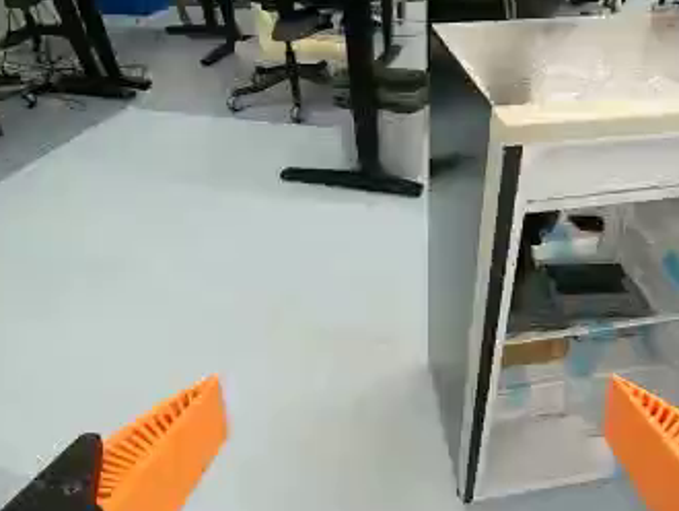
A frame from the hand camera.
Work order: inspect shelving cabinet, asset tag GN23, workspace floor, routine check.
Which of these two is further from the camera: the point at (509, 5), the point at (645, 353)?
The point at (509, 5)
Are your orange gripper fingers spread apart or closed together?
Spread apart.
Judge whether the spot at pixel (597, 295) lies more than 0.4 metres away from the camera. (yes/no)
Yes
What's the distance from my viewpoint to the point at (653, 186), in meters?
0.591 metres
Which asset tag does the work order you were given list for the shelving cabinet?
GN23
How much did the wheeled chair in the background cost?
Can't tell from the photo.
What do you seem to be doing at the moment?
I seem to be moving through an office-like room beside a shelving cabinet, with my gripper empty.
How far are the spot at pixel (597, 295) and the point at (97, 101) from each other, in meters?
2.979 metres
